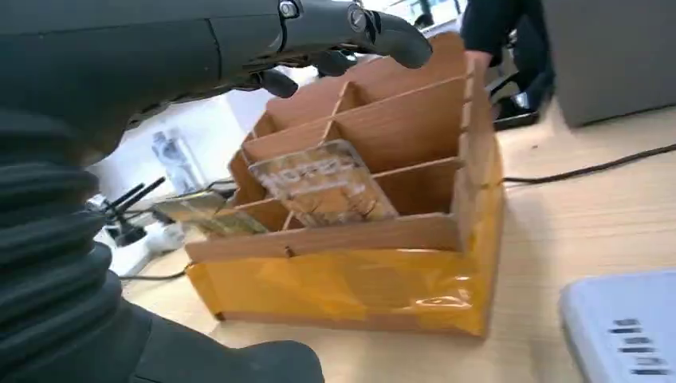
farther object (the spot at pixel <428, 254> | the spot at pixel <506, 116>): spot at pixel <506, 116>
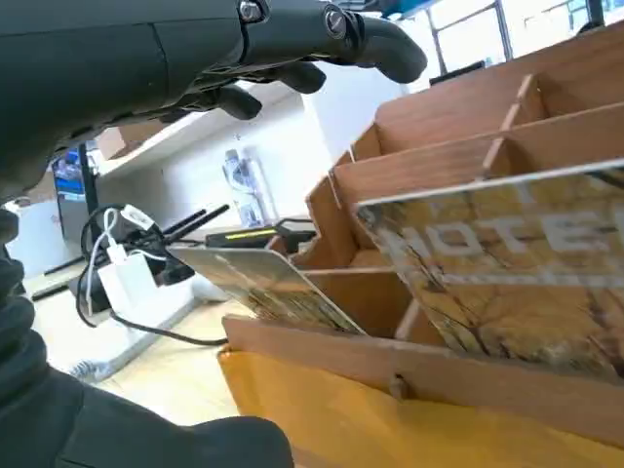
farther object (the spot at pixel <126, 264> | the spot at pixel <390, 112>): spot at pixel <126, 264>
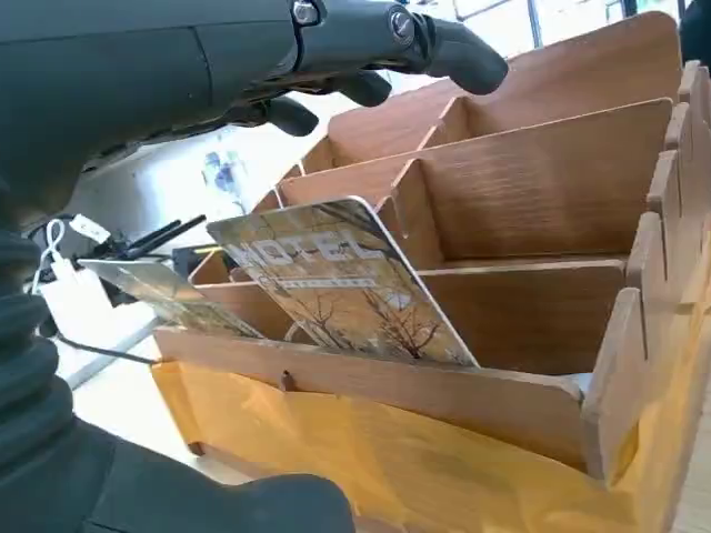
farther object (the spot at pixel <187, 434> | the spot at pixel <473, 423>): spot at pixel <187, 434>
